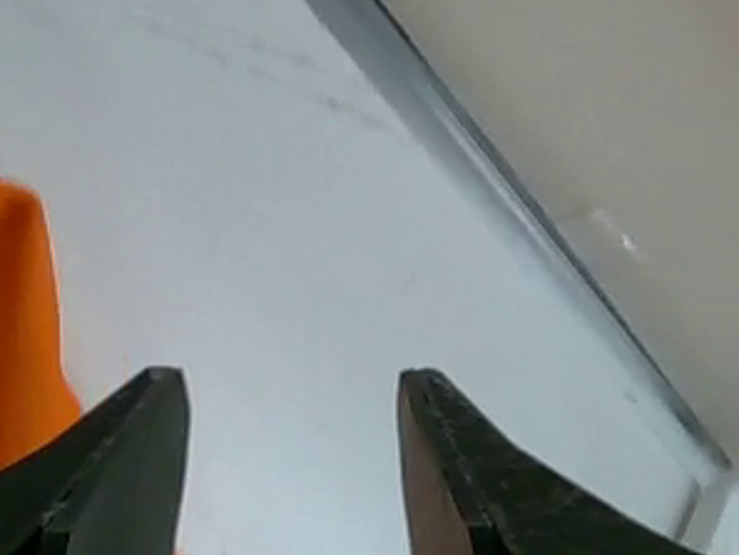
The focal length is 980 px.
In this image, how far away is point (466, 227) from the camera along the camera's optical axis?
52.3 centimetres

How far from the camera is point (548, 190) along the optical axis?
0.552 metres

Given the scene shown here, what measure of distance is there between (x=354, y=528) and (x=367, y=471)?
27 millimetres

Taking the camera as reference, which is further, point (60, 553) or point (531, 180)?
point (531, 180)

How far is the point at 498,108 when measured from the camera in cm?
53.4

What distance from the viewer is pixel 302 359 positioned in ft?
1.449

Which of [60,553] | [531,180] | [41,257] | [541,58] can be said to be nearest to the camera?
[60,553]

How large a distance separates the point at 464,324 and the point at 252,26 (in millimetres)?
184

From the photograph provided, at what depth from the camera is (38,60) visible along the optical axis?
1.328 feet

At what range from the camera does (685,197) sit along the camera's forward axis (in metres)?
0.510

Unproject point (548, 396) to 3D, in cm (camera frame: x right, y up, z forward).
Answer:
(9.6, -6.4, 52.6)

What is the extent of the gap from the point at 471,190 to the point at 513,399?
11.5 centimetres

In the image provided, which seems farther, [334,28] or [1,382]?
[334,28]

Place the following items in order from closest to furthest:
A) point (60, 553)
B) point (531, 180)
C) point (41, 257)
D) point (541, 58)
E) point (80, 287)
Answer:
point (60, 553) → point (41, 257) → point (80, 287) → point (541, 58) → point (531, 180)

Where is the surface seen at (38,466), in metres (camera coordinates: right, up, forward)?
(-0.035, -0.020, 0.100)

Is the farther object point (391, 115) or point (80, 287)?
point (391, 115)

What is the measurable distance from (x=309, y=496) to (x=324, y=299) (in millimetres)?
91

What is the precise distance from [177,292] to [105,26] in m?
0.124

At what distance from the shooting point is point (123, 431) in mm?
110

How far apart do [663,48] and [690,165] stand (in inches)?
2.60

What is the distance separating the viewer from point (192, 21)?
456 mm

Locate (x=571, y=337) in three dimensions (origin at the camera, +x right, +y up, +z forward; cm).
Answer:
(11.2, -3.3, 54.8)

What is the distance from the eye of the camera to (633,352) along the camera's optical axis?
579 mm
